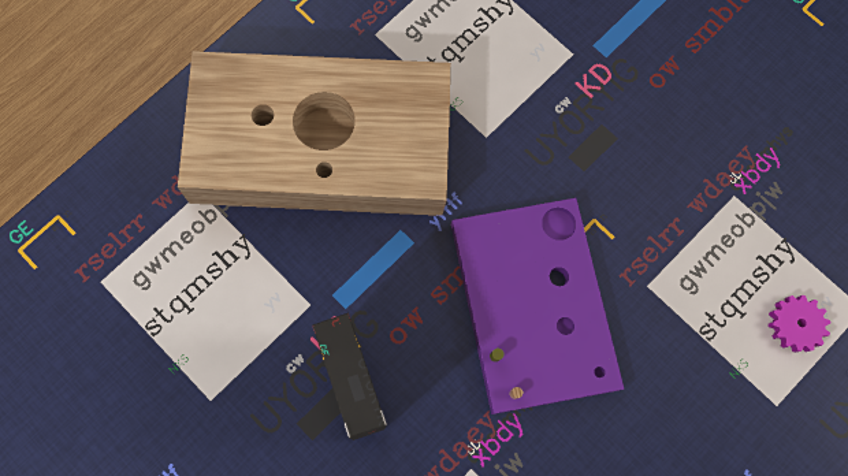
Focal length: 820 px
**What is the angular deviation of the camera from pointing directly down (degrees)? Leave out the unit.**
15

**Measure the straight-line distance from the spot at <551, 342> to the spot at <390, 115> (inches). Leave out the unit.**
9

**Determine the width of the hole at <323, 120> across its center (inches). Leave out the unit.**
2

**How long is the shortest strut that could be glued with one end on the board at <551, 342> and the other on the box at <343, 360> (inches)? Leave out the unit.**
3

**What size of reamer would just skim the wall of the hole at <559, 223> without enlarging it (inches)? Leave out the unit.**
1

